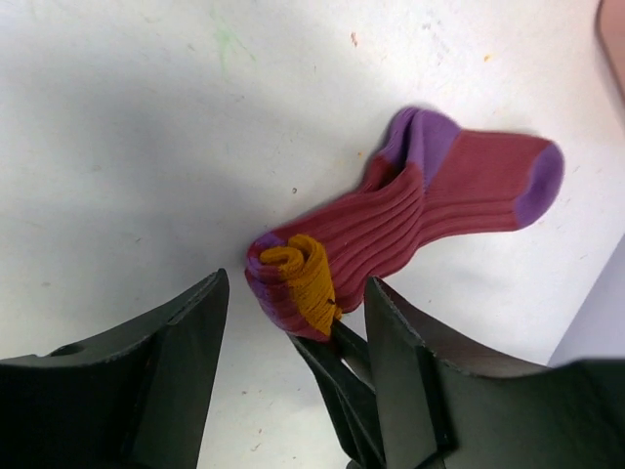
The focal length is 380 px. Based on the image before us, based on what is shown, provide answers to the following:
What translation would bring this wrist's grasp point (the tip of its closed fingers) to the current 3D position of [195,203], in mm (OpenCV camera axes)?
(-44, -32, 16)

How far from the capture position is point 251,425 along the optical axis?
24.7 cm

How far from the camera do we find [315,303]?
0.181 meters

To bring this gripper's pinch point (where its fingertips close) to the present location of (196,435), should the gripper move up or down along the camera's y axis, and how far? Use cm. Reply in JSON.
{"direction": "down", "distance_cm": 4.1}

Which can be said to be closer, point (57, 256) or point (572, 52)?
point (57, 256)

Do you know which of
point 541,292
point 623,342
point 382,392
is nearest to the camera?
point 382,392

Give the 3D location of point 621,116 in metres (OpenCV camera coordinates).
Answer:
(0.314, -0.122, 0.383)

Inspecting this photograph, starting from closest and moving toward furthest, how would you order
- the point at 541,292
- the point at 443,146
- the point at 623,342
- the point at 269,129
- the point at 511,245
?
the point at 269,129
the point at 443,146
the point at 511,245
the point at 541,292
the point at 623,342

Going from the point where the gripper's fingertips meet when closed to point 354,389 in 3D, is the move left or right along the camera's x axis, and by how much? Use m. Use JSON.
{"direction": "right", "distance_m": 0.025}

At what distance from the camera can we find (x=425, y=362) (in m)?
0.072

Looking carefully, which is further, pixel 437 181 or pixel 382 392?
pixel 437 181

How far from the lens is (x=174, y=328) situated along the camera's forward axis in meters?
0.092

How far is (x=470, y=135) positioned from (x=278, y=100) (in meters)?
0.142

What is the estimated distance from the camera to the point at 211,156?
161 millimetres

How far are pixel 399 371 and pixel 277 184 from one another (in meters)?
0.116

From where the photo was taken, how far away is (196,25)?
0.138 meters

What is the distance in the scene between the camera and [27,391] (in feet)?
0.156

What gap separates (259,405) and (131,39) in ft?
0.692

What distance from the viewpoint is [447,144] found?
0.237 meters

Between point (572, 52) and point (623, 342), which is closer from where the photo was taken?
point (572, 52)

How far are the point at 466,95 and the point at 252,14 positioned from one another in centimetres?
15.0

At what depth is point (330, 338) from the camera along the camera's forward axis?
0.191 meters

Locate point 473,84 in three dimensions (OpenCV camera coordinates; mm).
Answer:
(101, -95, 236)

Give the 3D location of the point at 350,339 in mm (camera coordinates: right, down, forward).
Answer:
(19, 50, 186)

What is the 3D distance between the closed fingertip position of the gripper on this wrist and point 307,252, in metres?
0.038

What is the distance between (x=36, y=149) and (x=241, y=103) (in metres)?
0.076

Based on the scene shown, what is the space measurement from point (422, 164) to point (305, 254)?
0.297 feet
